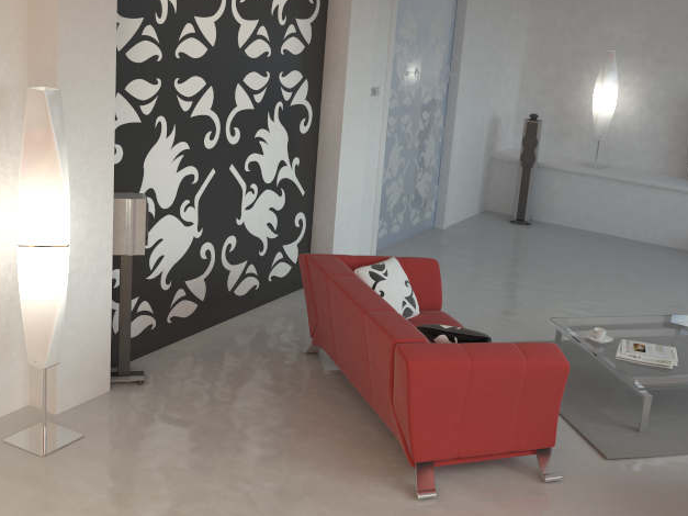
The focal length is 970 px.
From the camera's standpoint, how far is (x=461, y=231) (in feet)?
32.4

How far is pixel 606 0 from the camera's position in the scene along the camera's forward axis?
10292 mm

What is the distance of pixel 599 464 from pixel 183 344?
9.08 ft

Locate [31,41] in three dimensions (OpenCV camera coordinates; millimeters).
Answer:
(-1540, -1071, 4879)

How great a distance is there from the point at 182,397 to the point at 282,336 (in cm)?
118

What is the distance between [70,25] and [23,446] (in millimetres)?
2094

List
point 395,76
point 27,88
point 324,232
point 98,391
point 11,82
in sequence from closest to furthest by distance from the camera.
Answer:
point 27,88 < point 11,82 < point 98,391 < point 324,232 < point 395,76

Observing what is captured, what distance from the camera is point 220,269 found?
670 centimetres

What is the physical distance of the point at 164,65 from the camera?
18.9 ft

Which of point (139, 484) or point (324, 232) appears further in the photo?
point (324, 232)

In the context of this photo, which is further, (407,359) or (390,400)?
(390,400)

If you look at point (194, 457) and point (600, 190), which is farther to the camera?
point (600, 190)

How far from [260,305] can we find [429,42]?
3.23m

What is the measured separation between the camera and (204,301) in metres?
6.63

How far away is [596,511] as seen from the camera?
186 inches

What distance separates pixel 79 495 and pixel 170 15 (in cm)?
276

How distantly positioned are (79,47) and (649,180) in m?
6.66

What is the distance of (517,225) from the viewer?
405 inches

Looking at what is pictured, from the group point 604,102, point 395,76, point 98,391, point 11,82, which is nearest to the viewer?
point 11,82

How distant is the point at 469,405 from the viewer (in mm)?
4785

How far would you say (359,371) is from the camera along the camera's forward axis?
5.38 metres

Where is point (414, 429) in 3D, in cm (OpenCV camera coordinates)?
(34, 83, 473)

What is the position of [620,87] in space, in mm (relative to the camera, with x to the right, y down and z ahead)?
(3015, -1860, 10405)
